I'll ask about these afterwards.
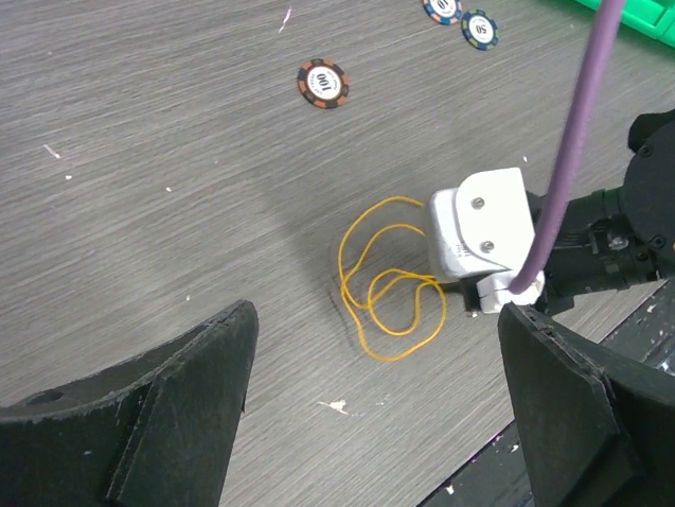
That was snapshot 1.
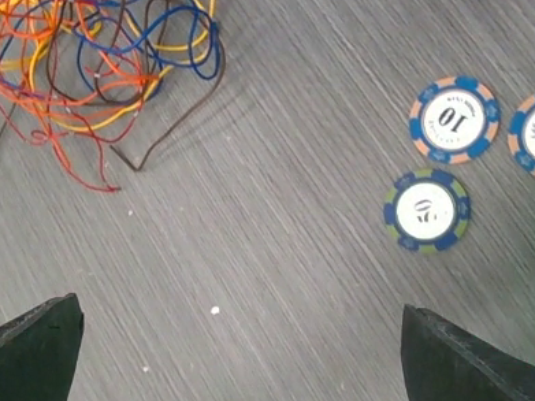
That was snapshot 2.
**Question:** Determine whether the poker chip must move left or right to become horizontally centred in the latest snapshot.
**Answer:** Left

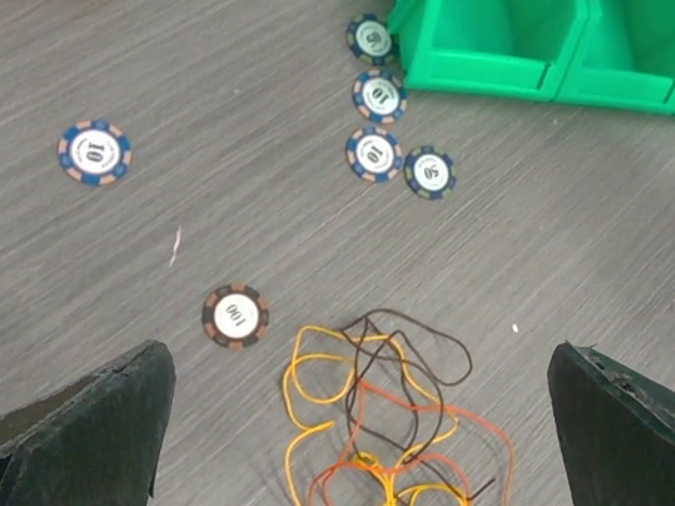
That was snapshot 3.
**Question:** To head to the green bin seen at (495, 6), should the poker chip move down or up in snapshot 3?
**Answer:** Up

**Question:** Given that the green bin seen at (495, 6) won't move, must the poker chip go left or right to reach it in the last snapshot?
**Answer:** Right

